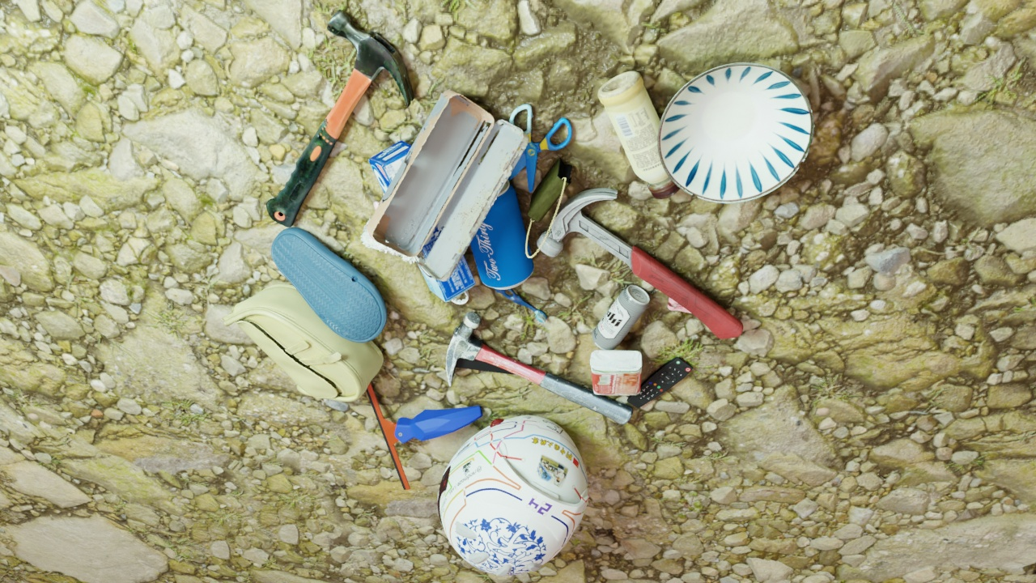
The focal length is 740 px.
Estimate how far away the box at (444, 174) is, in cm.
93.3
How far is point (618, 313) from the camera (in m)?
1.087
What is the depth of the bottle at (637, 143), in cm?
92.9
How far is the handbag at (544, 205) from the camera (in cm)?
94.1
